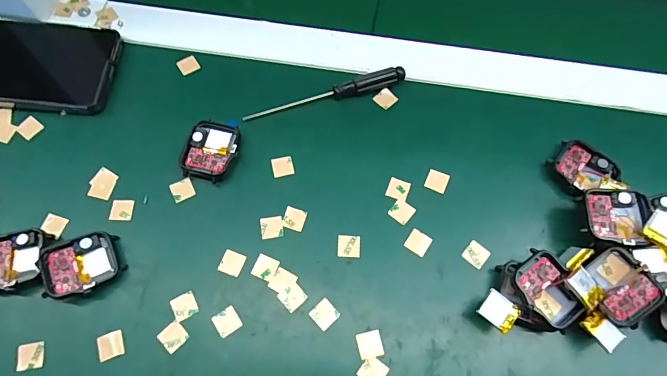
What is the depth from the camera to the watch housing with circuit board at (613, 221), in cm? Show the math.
Edge pixels: (586, 213), (650, 213)
True span across the view: about 4.3 cm
Apparent span = 650 - 586 = 64 px
Focal length: about 410 px
Depth = focal length * true span / apparent span = 410 * 4.3 / 64 = 27.5 cm
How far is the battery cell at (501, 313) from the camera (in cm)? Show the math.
Edge pixels: (484, 299), (514, 323)
True span across the view: about 2.4 cm
Apparent span = sqrt((514 - 484)^2 + (323 - 299)^2) = 38 px
Depth = focal length * true span / apparent span = 410 * 2.4 / 38 = 25.9 cm
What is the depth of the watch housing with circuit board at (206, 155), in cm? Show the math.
Edge pixels: (216, 122), (203, 178)
True span across the view: about 4.3 cm
Apparent span = sqrt((216 - 203)^2 + (178 - 122)^2) = 57 px
Depth = focal length * true span / apparent span = 410 * 4.3 / 57 = 30.9 cm
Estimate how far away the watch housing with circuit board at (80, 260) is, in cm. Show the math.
Edge pixels: (40, 274), (119, 257)
True span across the view: about 5.3 cm
Apparent span = sqrt((119 - 40)^2 + (274 - 257)^2) = 81 px
Depth = focal length * true span / apparent span = 410 * 5.3 / 81 = 26.8 cm
